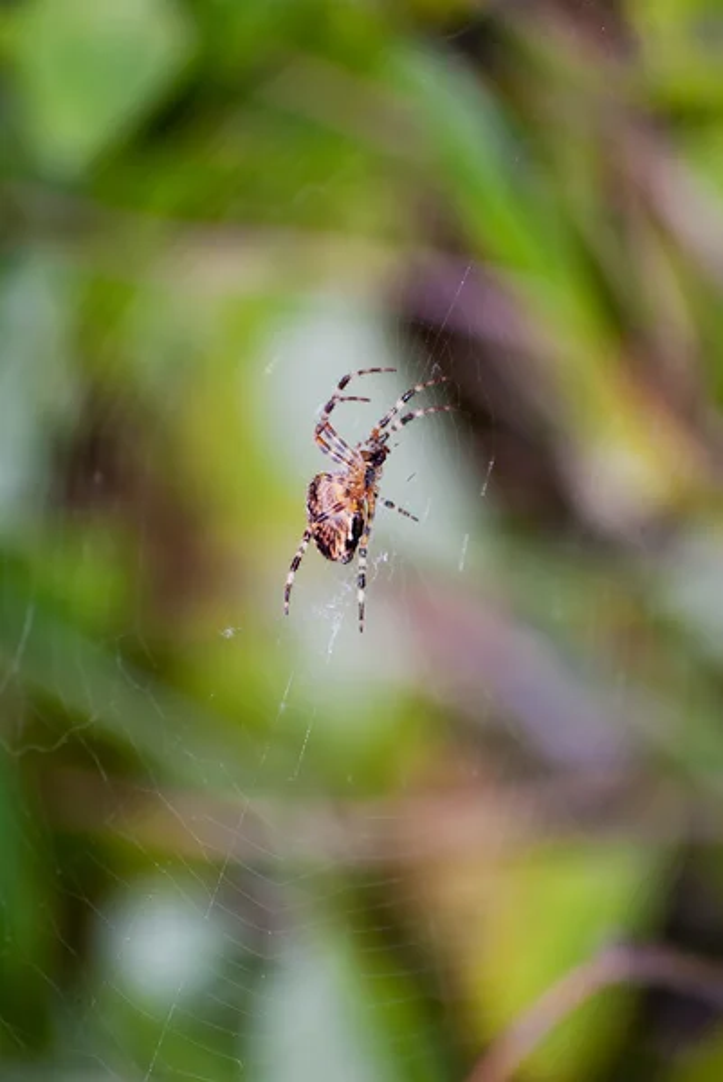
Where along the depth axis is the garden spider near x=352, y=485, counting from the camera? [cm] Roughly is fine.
22 cm
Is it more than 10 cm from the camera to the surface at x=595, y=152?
yes
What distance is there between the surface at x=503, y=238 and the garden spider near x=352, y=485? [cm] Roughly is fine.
3 cm
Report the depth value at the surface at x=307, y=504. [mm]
216 mm
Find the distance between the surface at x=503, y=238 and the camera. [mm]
207 mm
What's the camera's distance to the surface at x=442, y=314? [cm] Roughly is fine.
21 cm
